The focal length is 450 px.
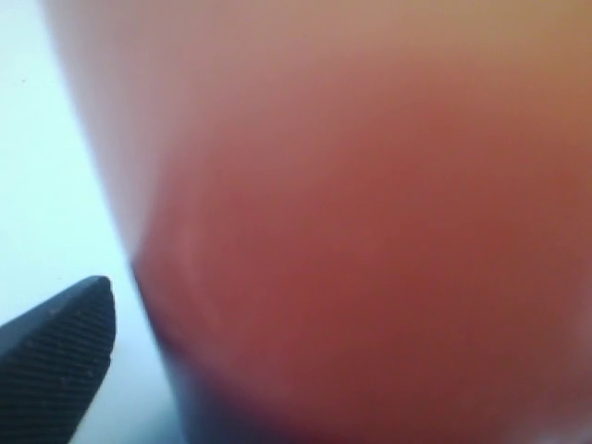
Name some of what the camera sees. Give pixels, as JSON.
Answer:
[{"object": "bottle", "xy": [370, 223]}]

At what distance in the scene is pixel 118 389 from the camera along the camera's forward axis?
129 mm
